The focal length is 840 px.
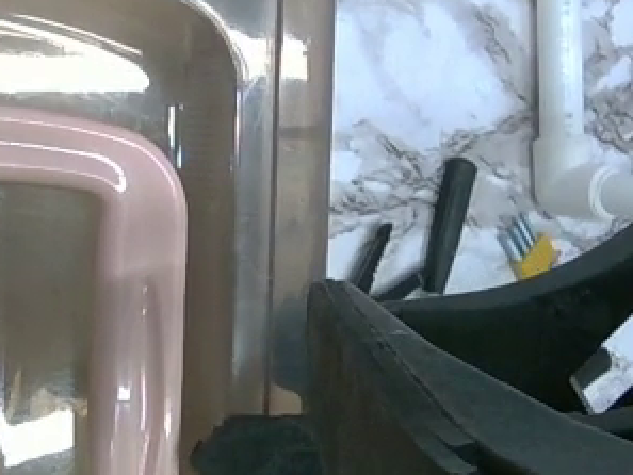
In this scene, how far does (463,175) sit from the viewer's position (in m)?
0.511

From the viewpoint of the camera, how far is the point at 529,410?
93 millimetres

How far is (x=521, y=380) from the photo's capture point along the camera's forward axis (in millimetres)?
241

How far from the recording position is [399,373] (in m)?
0.101

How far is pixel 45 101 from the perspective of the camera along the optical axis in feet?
0.566

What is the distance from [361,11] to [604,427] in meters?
0.332

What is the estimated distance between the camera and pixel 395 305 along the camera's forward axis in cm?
24.4

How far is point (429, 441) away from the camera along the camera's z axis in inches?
3.26

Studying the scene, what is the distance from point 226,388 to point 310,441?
2.8cm

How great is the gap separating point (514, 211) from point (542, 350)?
319 millimetres

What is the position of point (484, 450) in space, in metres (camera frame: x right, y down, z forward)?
(0.014, 0.019, 0.077)

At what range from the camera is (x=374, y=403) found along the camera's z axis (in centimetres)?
10.2

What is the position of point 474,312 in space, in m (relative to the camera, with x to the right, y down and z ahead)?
(0.042, 0.020, 0.238)

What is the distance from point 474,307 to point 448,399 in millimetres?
148

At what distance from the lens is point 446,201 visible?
1.668 ft

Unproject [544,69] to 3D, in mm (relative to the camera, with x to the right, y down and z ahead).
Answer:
(137, -104, 532)
